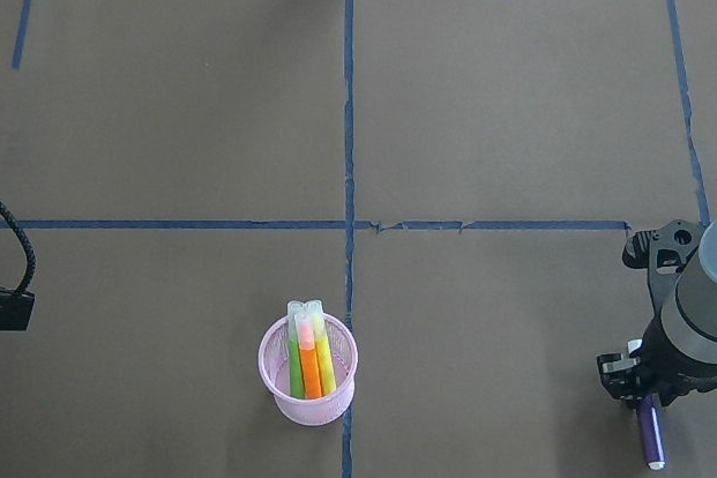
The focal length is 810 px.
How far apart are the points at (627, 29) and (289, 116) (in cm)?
43.3
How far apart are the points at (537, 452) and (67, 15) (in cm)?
75.7
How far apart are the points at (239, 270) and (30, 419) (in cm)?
26.2
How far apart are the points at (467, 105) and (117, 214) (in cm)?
42.3
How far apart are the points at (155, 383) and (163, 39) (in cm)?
43.7
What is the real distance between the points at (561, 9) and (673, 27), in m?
0.14
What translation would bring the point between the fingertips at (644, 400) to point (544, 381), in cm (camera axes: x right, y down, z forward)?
-10.0, -1.8, 1.4
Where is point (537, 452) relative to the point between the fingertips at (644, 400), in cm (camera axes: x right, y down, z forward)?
-11.3, 5.1, -1.4
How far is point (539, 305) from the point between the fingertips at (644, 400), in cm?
14.4
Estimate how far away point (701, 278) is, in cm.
56.8
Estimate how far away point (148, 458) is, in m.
0.80
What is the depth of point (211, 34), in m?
0.99
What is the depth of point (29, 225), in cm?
88.2
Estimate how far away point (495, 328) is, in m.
0.86
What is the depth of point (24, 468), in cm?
79.6
